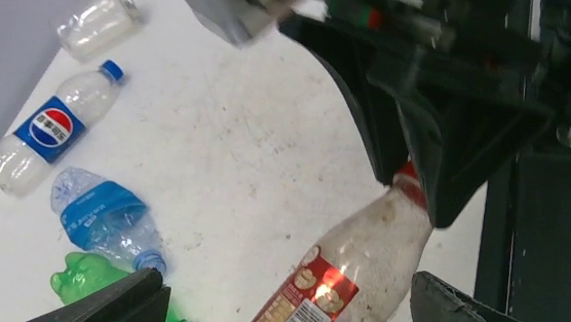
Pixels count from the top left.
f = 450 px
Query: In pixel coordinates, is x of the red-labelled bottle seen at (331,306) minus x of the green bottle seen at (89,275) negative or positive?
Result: positive
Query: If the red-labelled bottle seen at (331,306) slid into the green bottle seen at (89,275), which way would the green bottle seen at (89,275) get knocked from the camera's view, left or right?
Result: left
